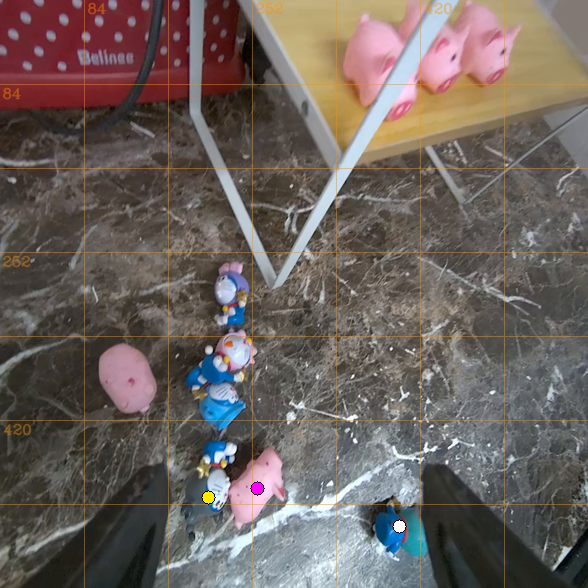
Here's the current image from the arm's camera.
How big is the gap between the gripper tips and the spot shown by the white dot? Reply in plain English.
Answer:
Distance from the fingertips to the spot shown by the white dot: 20.8 cm.
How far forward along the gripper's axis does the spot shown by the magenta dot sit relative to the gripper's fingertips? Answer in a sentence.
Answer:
The axial distance from the jaws to the spot shown by the magenta dot is 8.1 cm.
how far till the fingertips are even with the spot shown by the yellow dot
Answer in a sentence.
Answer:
Measured along the approach axis, the fingertips are short of the spot shown by the yellow dot by 7.4 cm.
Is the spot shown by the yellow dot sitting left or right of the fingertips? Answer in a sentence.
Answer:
Compared with the jaws, the spot shown by the yellow dot is off to the left.
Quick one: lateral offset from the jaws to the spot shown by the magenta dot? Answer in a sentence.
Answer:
The lateral shift required before the jaws line up with the spot shown by the magenta dot is 2.5 cm left.
